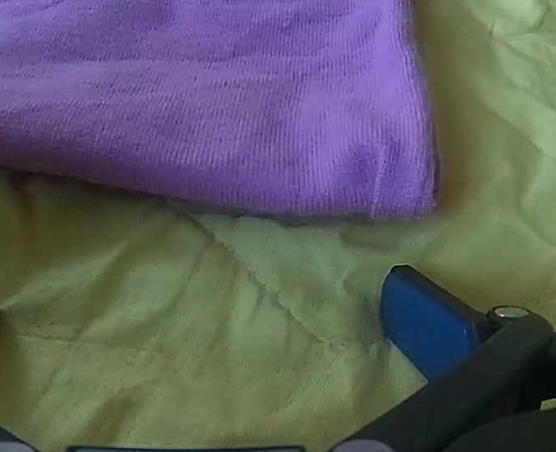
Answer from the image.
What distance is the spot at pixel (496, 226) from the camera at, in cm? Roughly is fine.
About 16 cm.

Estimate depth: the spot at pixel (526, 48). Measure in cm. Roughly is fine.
About 23 cm.

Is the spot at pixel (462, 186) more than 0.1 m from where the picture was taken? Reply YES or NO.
YES.

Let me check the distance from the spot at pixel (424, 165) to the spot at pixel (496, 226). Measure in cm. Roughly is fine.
About 4 cm.

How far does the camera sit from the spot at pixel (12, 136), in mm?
About 151 mm.

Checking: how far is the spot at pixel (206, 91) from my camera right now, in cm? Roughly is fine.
About 17 cm.

